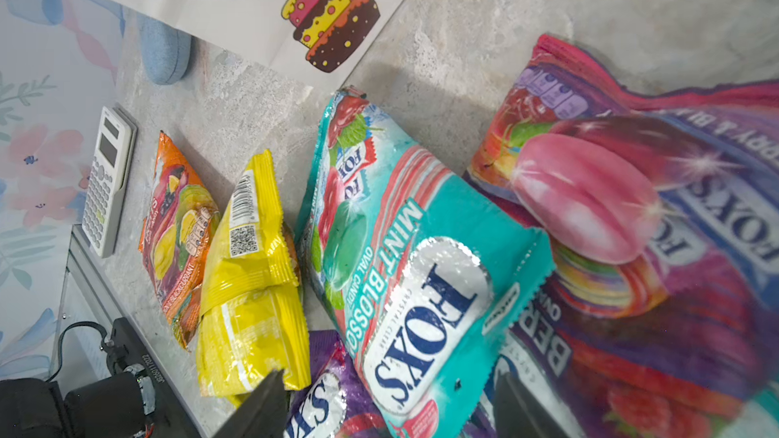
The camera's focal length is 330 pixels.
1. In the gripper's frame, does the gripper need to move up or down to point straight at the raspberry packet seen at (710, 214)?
up
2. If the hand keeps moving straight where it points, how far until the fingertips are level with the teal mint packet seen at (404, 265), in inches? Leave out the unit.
2.0
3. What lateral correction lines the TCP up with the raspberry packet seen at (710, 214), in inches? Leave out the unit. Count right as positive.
3.1
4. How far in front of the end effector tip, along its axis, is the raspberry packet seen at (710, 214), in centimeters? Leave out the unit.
1.2
